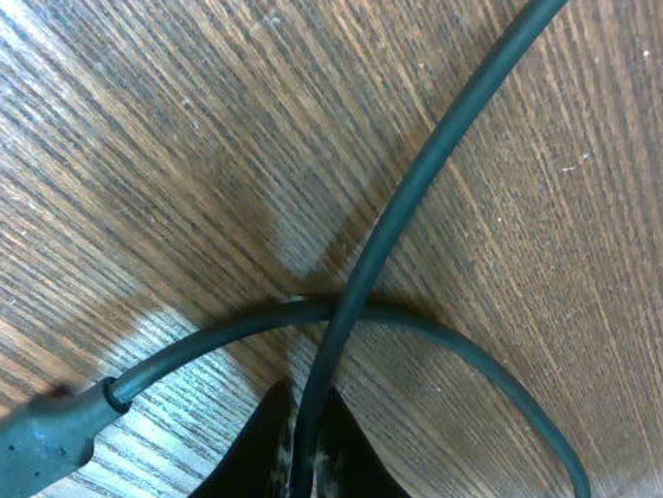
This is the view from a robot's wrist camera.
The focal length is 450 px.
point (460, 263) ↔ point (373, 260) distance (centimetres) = 2
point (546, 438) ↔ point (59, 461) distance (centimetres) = 12
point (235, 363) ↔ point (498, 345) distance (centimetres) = 6
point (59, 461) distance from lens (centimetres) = 8
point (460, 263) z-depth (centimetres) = 9
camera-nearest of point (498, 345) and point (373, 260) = point (373, 260)
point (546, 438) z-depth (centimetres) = 13
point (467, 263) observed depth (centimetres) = 9
